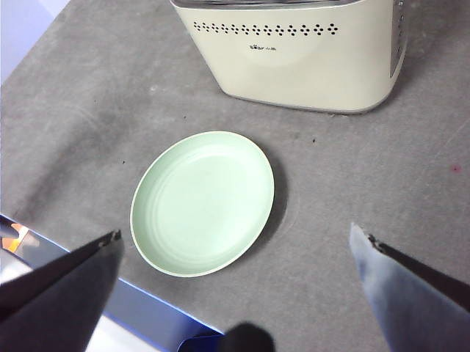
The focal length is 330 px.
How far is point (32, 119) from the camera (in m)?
0.67
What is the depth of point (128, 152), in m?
0.54
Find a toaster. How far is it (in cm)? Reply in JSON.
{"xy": [322, 55], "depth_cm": 34.0}
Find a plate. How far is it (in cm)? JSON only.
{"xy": [204, 196], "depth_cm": 43.9}
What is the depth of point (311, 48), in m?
0.34
